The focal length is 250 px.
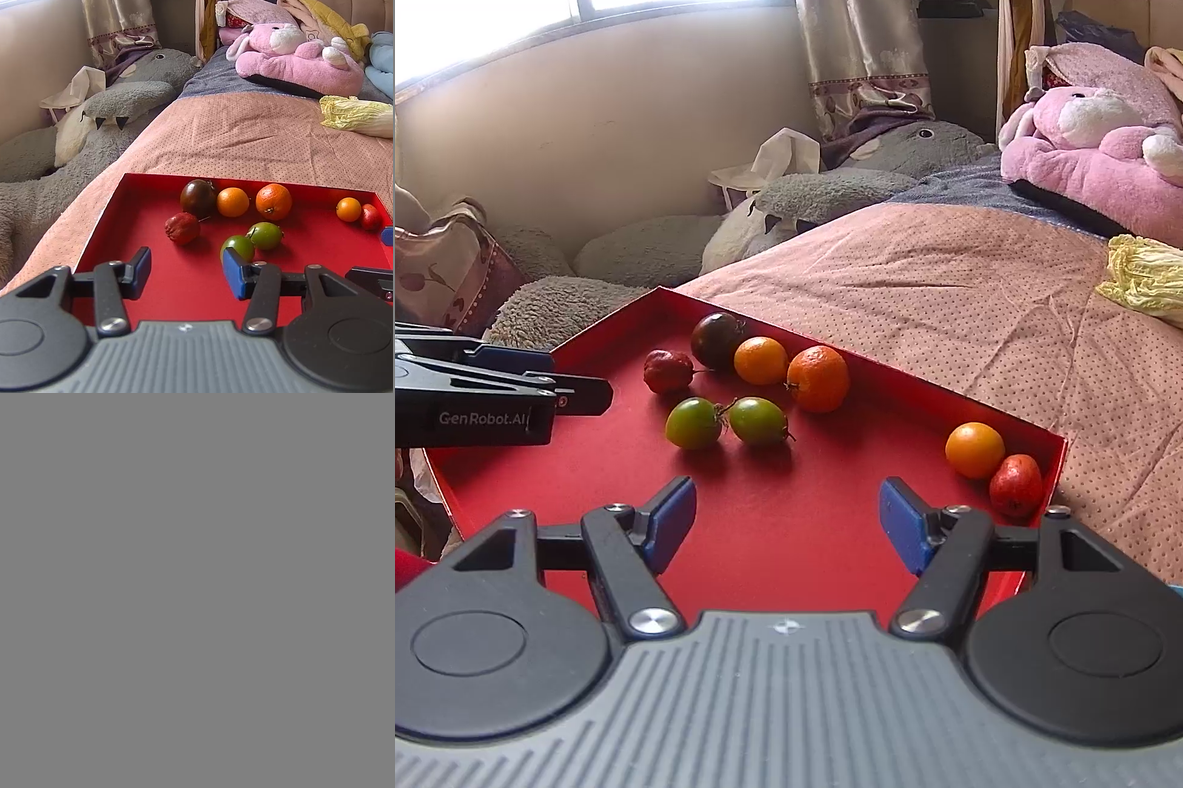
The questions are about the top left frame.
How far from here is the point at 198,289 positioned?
0.21 metres

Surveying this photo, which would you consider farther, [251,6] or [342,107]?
[251,6]

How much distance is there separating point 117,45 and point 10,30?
0.66m

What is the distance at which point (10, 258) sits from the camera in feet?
1.50

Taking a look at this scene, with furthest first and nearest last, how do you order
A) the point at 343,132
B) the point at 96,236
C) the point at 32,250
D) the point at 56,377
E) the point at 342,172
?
the point at 32,250 → the point at 343,132 → the point at 342,172 → the point at 96,236 → the point at 56,377

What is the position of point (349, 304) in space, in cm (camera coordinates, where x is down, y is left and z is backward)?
(3.4, -4.8, -6.1)

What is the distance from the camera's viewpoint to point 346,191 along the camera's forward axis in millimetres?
275

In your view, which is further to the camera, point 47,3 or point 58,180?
point 47,3

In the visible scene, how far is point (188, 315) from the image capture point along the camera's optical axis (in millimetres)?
195

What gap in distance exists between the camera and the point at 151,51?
45.97 inches

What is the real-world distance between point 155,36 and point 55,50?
22.44 inches

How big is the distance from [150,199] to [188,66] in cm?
107.2

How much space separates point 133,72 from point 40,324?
1.26m

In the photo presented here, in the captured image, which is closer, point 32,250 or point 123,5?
point 32,250

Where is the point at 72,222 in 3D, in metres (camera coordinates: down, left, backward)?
(0.033, 0.156, -0.287)

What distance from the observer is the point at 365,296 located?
0.208 ft

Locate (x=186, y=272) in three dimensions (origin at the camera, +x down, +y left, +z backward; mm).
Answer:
(71, 8, -227)

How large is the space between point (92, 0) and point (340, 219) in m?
1.52

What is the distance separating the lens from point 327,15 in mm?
838

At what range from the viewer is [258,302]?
73mm

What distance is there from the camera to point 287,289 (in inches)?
3.73

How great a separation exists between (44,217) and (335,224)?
66.3 cm

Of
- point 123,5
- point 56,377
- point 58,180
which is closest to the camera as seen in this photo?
point 56,377
